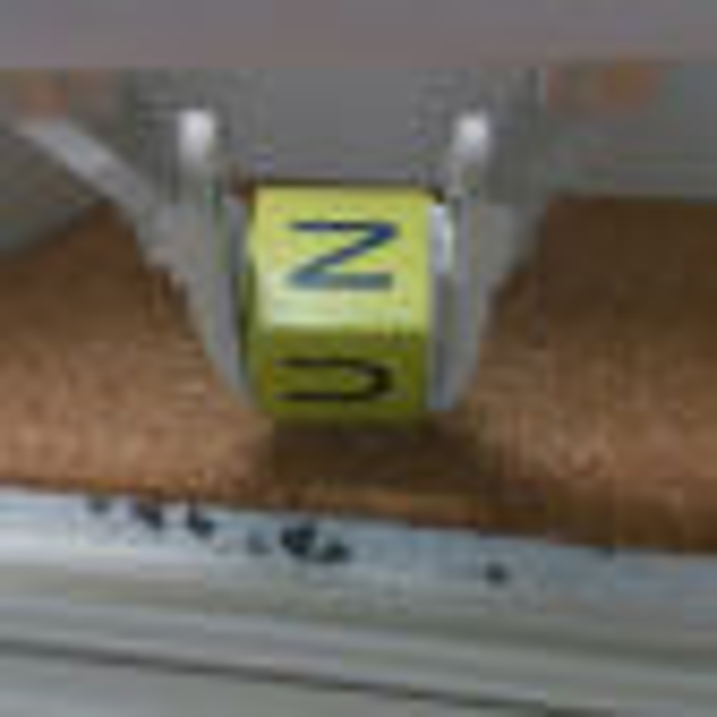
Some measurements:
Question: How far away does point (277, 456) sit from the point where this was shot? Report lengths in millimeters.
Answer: Depth: 181mm.

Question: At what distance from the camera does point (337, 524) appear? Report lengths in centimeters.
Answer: It's 16.7cm away.

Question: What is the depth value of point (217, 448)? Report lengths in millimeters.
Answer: Around 182mm.

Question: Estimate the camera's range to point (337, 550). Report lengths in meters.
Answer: It's 0.165m away.

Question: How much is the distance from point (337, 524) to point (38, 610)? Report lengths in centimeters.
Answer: 5.3cm

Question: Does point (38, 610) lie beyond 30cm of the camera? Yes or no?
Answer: no

